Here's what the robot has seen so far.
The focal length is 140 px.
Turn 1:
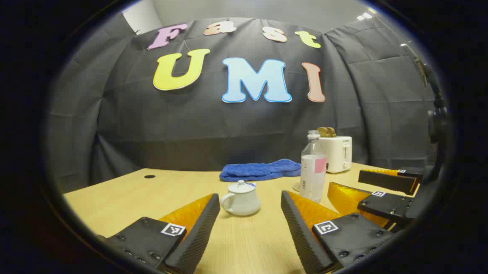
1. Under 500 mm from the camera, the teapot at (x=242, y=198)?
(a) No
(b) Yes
b
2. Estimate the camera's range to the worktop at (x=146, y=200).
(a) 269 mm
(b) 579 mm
a
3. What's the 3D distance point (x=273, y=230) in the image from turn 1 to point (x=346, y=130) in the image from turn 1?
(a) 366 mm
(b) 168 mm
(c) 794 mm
c
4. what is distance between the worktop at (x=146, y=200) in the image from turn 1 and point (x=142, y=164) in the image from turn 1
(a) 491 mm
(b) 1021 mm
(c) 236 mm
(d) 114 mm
a
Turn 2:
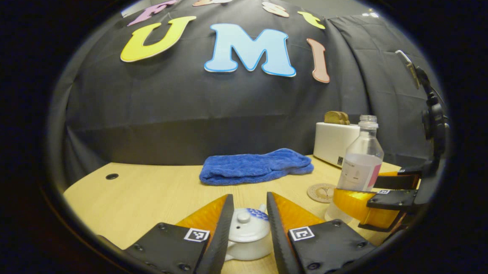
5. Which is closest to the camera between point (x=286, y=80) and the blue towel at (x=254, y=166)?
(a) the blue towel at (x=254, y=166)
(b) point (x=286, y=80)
a
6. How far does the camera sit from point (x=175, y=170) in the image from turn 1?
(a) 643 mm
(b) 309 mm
a
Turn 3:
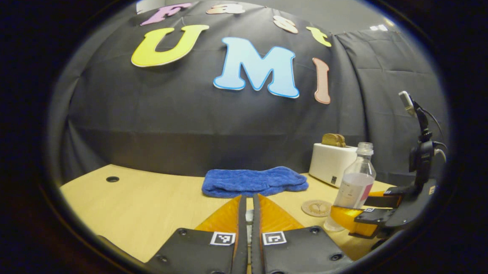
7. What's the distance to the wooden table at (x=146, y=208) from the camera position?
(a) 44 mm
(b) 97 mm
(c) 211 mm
c
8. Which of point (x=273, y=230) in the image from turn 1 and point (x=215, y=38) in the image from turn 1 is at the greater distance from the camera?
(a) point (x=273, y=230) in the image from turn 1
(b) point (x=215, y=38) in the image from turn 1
b
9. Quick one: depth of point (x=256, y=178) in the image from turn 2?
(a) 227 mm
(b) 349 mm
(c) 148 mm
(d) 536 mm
b
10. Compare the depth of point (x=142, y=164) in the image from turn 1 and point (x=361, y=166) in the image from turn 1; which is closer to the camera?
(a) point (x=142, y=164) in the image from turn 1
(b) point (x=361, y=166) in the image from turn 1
b
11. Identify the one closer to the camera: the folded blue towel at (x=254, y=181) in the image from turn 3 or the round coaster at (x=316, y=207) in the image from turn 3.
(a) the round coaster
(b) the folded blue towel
a
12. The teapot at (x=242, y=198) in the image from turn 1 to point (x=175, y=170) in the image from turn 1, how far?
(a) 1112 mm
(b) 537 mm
b
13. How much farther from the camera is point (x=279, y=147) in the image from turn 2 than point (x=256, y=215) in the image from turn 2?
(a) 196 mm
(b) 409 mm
b
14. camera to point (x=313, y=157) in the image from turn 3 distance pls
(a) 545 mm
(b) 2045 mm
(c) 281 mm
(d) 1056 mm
a
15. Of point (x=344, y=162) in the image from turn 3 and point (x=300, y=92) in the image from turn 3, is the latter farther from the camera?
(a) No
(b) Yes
b
